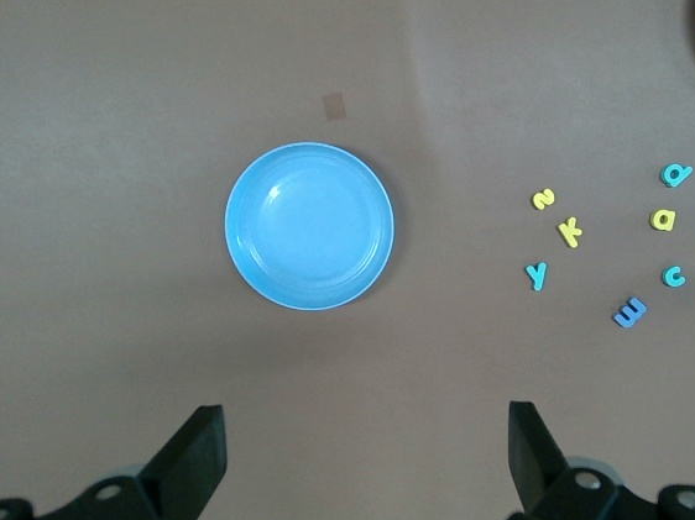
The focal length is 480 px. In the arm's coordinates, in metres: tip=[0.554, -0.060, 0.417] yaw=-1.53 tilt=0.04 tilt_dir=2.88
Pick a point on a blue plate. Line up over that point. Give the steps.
Blue plate: pixel (309, 213)
Spot straight below the gripper: (396, 237)
Gap right in the picture ≈ -0.104 m
Gap up in the picture ≈ 0.032 m
Picture right, in the arm's axes = (cos(yaw), sin(yaw)) = (cos(-1.53), sin(-1.53)) = (0.041, -0.999)
Picture up, in the arm's axes = (-sin(yaw), cos(yaw)) = (0.999, 0.041)
Move = gap right · picture right + gap up · picture up = -0.104 · (0.041, -0.999) + 0.032 · (0.999, 0.041) = (0.028, 0.105) m
Target = tip + move = (0.554, -0.060) + (0.028, 0.105) = (0.582, 0.045) m
Length of the move = √(0.028² + 0.105²) = 0.109 m
Lined up before the move (within 0.02 m)? 0.109 ≥ 0.02, so no
